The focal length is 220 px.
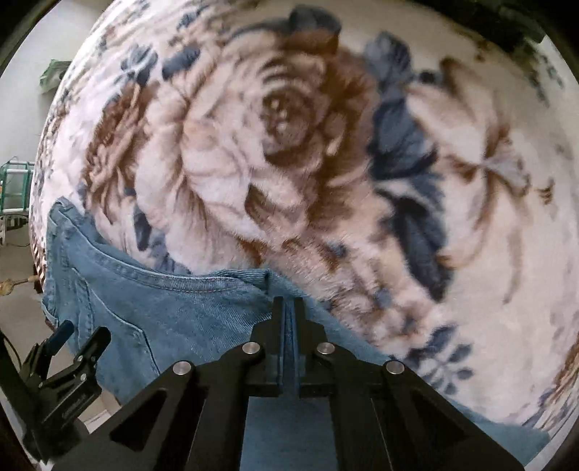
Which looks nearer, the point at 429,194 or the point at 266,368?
the point at 266,368

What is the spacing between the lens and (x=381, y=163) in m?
0.128

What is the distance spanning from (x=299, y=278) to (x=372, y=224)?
0.059 metres

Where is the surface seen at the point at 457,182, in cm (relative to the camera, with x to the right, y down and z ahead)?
(11.5, -4.5, 11.4)

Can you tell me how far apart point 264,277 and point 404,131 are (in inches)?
5.35

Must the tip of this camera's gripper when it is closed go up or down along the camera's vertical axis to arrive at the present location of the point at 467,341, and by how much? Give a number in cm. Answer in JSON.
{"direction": "down", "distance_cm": 3.7}

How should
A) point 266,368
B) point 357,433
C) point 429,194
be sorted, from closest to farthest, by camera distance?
1. point 357,433
2. point 266,368
3. point 429,194

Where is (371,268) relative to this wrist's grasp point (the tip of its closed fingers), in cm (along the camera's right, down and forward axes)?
(5.3, -2.4, 0.8)

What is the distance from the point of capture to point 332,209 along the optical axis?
139mm

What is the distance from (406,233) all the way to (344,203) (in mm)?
46

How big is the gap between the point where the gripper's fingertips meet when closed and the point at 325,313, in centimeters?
2.2

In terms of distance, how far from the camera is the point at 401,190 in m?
0.127

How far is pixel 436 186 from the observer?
0.391 feet

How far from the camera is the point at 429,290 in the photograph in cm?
12.9

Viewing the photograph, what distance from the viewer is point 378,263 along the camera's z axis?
5.34 inches

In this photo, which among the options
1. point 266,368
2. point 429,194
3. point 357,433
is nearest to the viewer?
point 357,433

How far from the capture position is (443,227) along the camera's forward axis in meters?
0.121

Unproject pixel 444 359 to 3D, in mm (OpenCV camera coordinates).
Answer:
(125, 88, 128)

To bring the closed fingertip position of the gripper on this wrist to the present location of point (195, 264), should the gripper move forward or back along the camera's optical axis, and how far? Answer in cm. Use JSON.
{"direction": "forward", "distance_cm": 3.4}

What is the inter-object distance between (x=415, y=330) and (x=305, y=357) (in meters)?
0.103

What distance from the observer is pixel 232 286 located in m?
0.142

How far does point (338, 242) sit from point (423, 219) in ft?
0.197

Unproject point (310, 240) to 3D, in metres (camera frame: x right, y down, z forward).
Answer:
(0.015, -0.006, 0.143)

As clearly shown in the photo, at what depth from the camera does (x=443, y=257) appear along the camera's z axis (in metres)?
0.123

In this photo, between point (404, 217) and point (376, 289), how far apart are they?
50 mm

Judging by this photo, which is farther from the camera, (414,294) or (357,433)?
(414,294)
